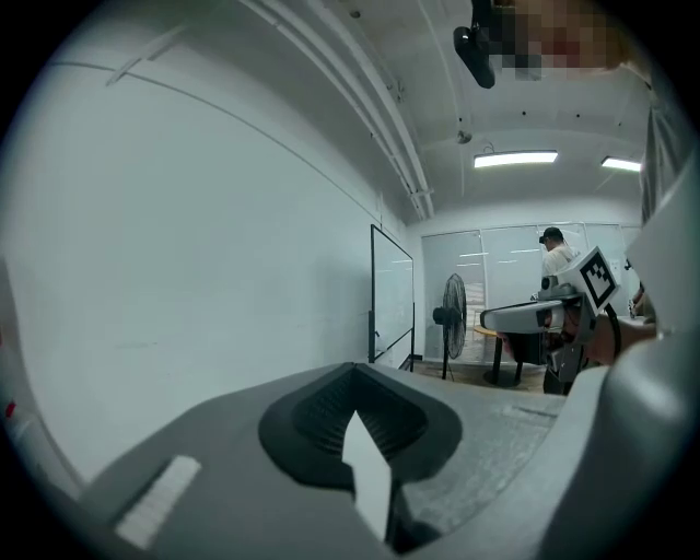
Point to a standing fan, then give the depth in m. [452, 324], 1.32 m
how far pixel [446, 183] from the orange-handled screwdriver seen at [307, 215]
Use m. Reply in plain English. There isn't an orange-handled screwdriver in this view.
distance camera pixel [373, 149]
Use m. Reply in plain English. 2.00 m, roughly.
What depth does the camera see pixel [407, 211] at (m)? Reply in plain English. I'd say 3.06 m.
